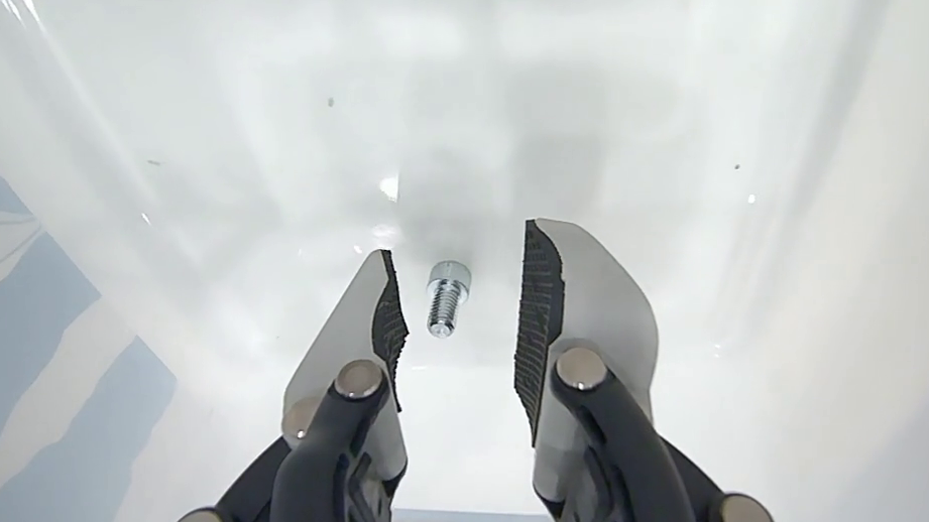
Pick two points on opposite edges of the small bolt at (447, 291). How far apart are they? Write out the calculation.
True span ≈ 2.2 cm
Endpoints: (439, 336), (454, 261)
Span in pixels = sqrt((454 - 439)^2 + (336 - 261)^2) = 76 px
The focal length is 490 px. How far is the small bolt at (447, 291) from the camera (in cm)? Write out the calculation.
Distance from the camera = focal length * true span / span in pixels = 490 * 2.2 / 76 = 14.2 cm
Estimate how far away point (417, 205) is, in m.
0.129
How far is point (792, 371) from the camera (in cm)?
16.3
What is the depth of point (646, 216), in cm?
12.5
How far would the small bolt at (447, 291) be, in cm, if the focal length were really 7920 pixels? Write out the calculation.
Distance from the camera = focal length * true span / span in pixels = 7920 * 2.2 / 76 = 229.3 cm
